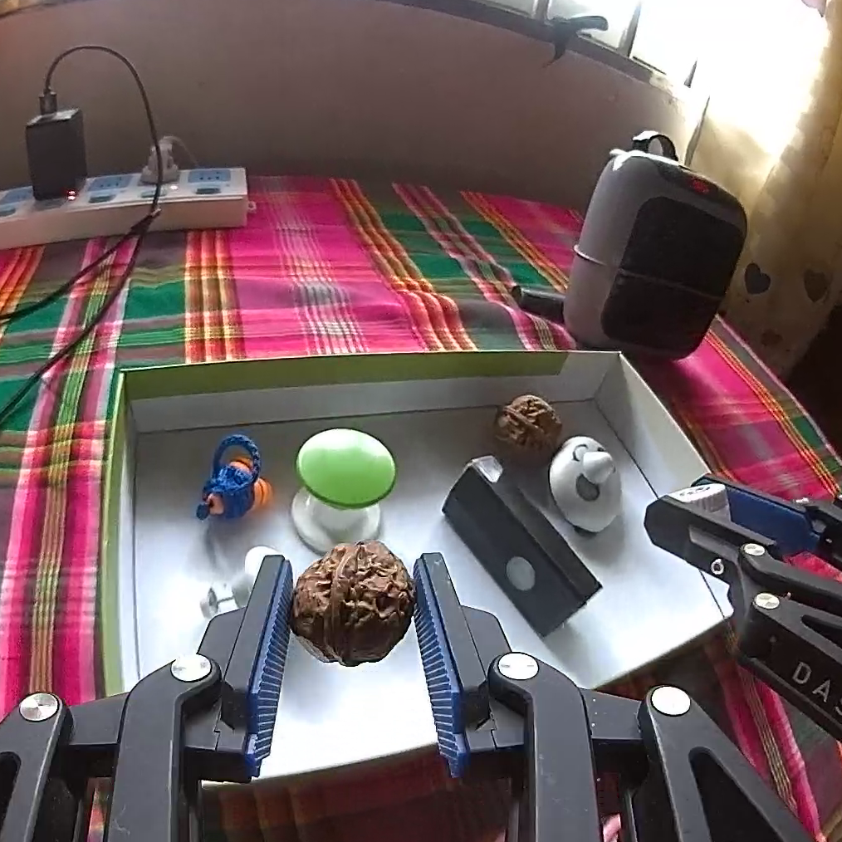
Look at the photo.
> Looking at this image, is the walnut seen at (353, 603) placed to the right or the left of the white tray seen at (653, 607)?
left
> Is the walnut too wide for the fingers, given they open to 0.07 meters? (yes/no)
no
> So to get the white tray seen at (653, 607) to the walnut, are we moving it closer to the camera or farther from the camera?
closer
